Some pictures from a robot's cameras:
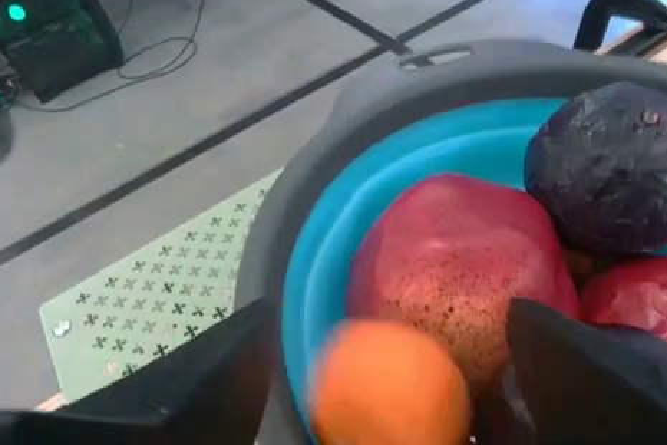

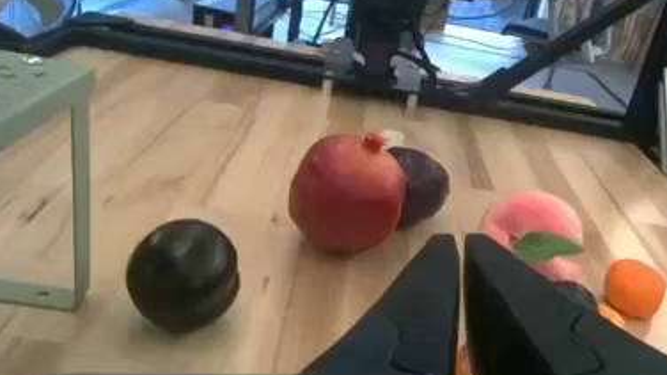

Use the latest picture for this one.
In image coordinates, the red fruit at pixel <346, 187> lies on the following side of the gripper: left.
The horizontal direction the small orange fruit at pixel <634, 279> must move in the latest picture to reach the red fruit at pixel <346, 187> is left.
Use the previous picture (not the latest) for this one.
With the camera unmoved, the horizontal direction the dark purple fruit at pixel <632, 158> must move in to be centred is left.
